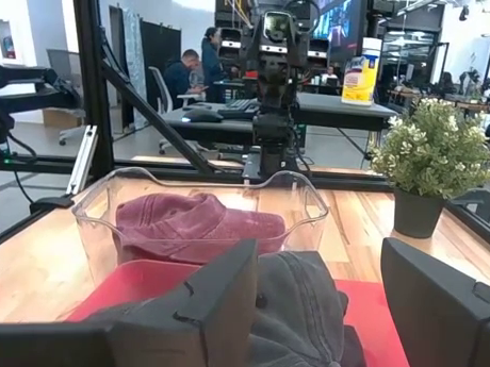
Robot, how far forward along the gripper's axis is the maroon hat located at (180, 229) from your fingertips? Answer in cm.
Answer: The approach-axis offset between the TCP and the maroon hat located at (180, 229) is 22.8 cm.
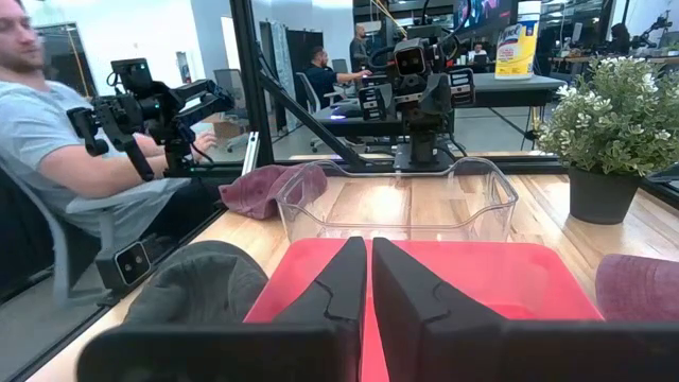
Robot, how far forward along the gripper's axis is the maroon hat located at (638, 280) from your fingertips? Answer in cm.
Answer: The approach-axis offset between the TCP and the maroon hat located at (638, 280) is 16.9 cm.
